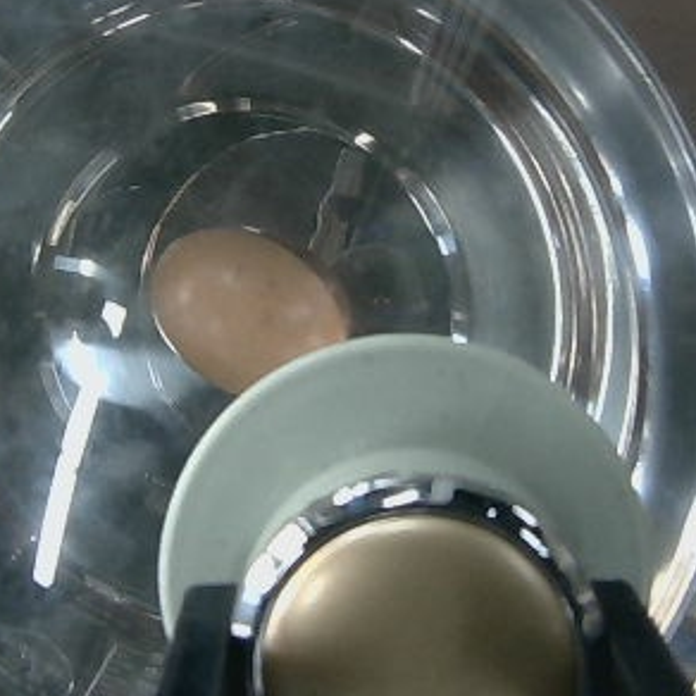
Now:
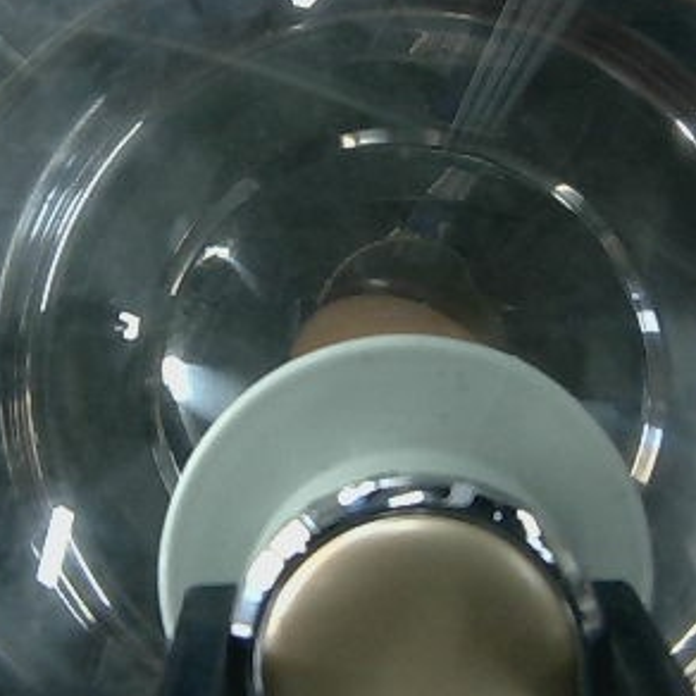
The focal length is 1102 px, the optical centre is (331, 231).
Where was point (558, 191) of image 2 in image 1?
[367, 145]
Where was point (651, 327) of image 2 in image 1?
[450, 255]
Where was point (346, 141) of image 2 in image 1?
[189, 110]
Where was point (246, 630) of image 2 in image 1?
moved
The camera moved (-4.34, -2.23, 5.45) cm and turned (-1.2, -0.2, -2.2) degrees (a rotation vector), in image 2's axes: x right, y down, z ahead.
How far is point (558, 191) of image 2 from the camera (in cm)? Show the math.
In image 1: (367, 145)
Lens distortion: small
Without the rotation = (367, 145) rotated by (1.2, 0.2, 2.2) degrees = (375, 123)
Disparity in x = 375 - 558 = -183 px
Pixels from centre = 375 - 331 = 44 px
Depth = (focal length × move right - pixels from centre × move ahead) / disparity = (1102 × (-4.34) - 44 × 5.45) / (-183) = (-4782.68 - 239.8) / (-183) = -5022.48 / (-183) = 27.4 cm
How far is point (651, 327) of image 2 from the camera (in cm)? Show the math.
In image 1: (450, 255)
Lens distortion: small
Without the rotation = (450, 255) rotated by (1.2, 0.2, 2.2) degrees = (453, 237)
Disparity in x = 453 - 651 = -198 px
Pixels from centre = 453 - 331 = 122 px
Depth = (focal length × move right - pixels from centre × move ahead) / disparity = (1102 × (-4.34) - 122 × 5.45) / (-198) = (-4782.68 - 664.9) / (-198) = -5447.58 / (-198) = 27.5 cm
